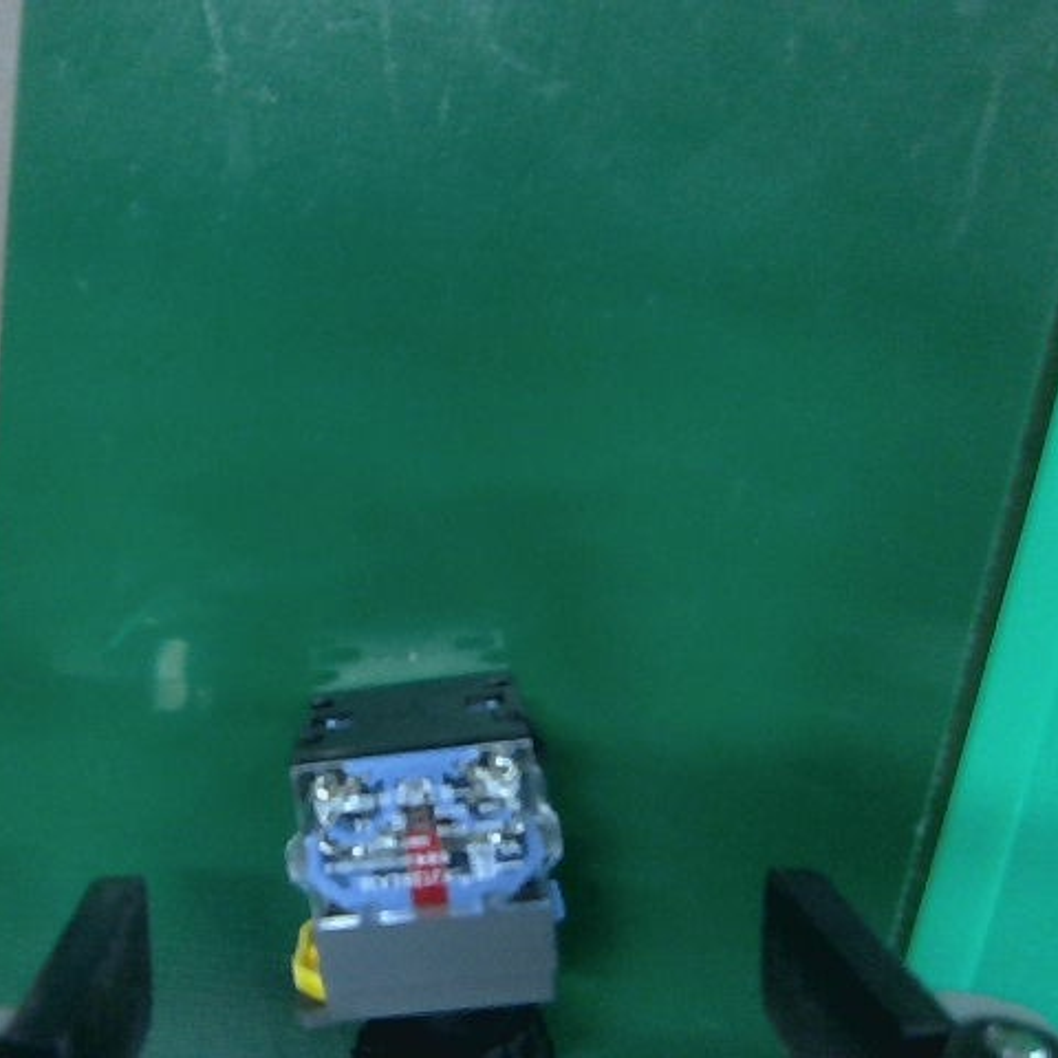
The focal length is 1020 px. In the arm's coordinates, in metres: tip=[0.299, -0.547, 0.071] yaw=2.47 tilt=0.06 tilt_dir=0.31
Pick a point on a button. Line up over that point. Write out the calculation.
Button: pixel (419, 838)
Going straight down, the gripper lands at: (452, 905)
Offset right in the image ≈ -0.005 m
Offset up in the image ≈ 0.019 m
Image right, in the arm's axes = (cos(yaw), sin(yaw)) = (cos(2.47), sin(2.47)) = (-0.783, 0.622)
Image up, in the arm's axes = (-sin(yaw), cos(yaw)) = (-0.622, -0.783)
Move = offset right × image right + offset up × image up = -0.005 × (-0.783, 0.622) + 0.019 × (-0.622, -0.783) = (-0.008, -0.018) m
Goal = tip + move = (0.299, -0.547) + (-0.008, -0.018) = (0.291, -0.565) m
Length of the move = √((-0.008)² + (-0.018)²) = 0.01970 m
Already lined up (within 0.02 m)? 0.01970 < 0.02, so yes
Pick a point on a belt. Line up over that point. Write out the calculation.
Belt: pixel (547, 331)
Going straight down, the gripper lands at: (452, 905)
Offset right in the image ≈ 0.014 m
Offset up in the image ≈ 0.088 m
Image right, in the arm's axes = (cos(yaw), sin(yaw)) = (cos(2.47), sin(2.47)) = (-0.783, 0.622)
Image up, in the arm's axes = (-sin(yaw), cos(yaw)) = (-0.622, -0.783)
Move = offset right × image right + offset up × image up = 0.014 × (-0.783, 0.622) + 0.088 × (-0.622, -0.783) = (-0.066, -0.060) m
Goal = tip + move = (0.299, -0.547) + (-0.066, -0.060) = (0.233, -0.607) m
Length of the move = √((-0.066)² + (-0.060)²) = 0.089 m
Already lined up (within 0.02 m)? 0.089 ≥ 0.02, so no
